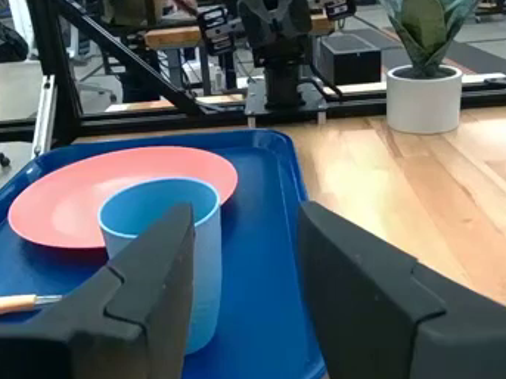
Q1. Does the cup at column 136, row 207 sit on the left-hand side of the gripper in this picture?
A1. yes

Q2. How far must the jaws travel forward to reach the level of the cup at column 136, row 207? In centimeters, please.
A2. roughly 20.5 cm

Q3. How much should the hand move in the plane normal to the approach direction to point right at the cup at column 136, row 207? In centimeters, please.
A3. left 6.5 cm, down 10.7 cm

